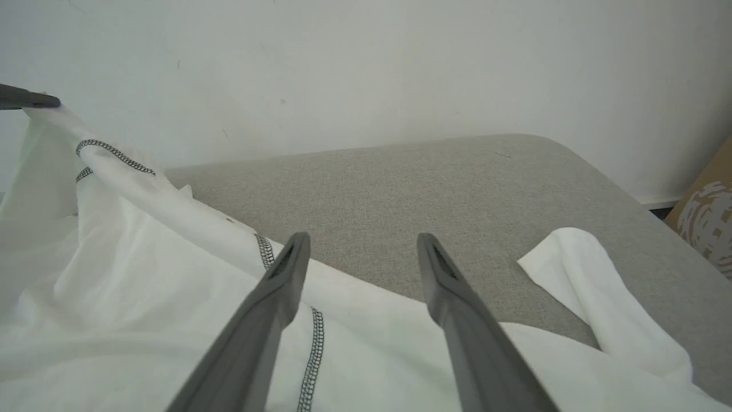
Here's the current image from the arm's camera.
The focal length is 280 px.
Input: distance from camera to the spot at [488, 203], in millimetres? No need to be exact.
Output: ~297 mm
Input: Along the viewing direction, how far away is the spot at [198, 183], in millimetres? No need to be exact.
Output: ~372 mm
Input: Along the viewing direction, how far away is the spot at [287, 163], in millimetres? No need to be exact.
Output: ~407 mm
